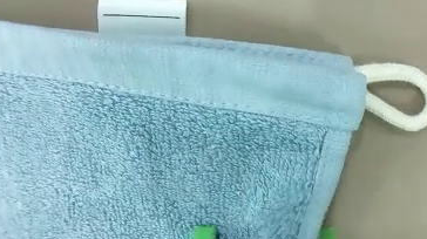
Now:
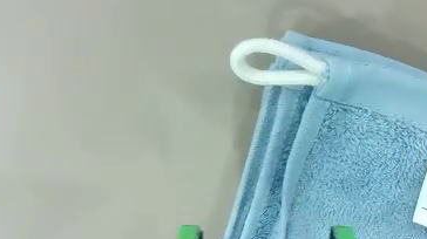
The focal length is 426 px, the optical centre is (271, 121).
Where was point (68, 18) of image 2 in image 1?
out of view
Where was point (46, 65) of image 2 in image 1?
out of view
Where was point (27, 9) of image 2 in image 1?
out of view
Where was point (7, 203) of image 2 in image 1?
out of view
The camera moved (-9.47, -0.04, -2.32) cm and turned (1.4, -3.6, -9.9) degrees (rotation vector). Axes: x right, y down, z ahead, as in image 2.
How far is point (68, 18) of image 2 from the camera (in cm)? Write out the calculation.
Same point in image 1: out of view, so can't triangulate
Depth by eye ≈ 18.0 cm
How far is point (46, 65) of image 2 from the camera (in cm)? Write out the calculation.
Same point in image 1: out of view, so can't triangulate
Depth by eye ≈ 18.9 cm
